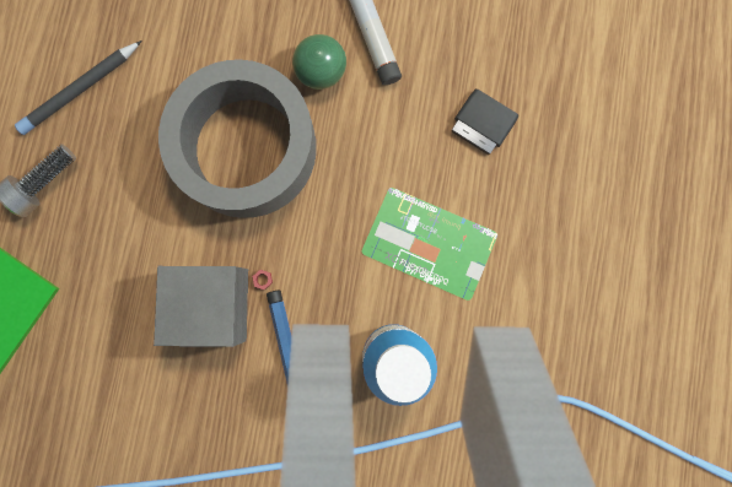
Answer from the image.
Relative to my fingers, the card is on my right.
Looking down the gripper's axis, the fingertips are behind the bottle by 20.1 cm.
In camera coordinates, the spot at (620, 372) has a depth of 46.3 cm.
In the left-right direction, the block located at (200, 306) is displaced from the claw by 9.7 cm left.
